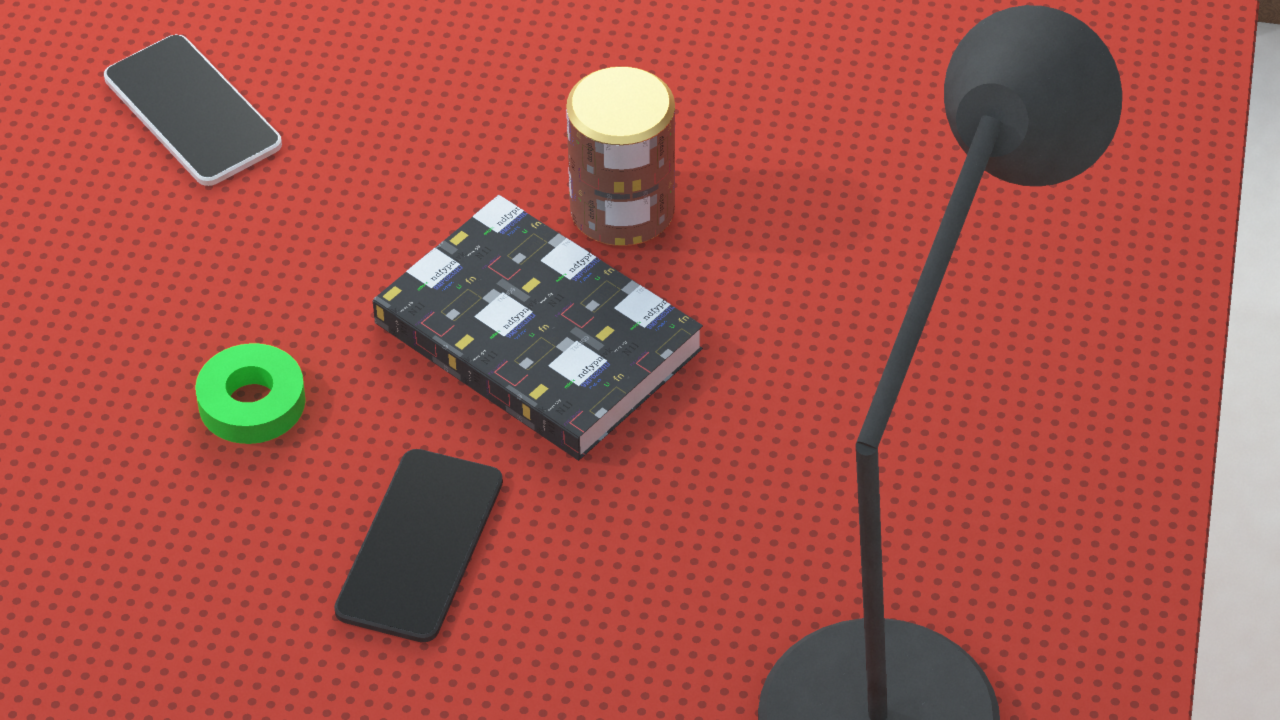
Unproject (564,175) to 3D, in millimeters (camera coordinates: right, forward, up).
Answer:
(-54, 2340, 132)

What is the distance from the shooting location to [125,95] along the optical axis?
2385 millimetres

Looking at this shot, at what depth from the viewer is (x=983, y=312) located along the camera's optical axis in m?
2.254

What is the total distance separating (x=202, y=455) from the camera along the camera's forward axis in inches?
85.76

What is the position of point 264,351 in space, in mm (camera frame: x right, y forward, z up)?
(-253, 2211, 6)

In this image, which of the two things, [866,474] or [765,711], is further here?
[765,711]

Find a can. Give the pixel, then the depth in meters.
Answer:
(621, 155), 2.221 meters

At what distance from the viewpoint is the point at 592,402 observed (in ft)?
7.129

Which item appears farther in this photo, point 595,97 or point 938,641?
point 595,97

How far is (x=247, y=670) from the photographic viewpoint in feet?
6.779

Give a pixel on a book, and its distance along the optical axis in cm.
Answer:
[538,326], 221.6 cm

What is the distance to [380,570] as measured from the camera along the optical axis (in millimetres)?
2106

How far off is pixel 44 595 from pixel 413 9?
0.580 metres

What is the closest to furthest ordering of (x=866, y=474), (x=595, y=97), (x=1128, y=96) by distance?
(x=866, y=474) → (x=595, y=97) → (x=1128, y=96)

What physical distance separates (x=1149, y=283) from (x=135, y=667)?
2.435 ft

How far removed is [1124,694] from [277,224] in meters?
0.688

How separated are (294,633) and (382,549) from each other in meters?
0.081

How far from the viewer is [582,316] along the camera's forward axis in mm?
2222

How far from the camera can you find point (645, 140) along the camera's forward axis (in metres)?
2.216
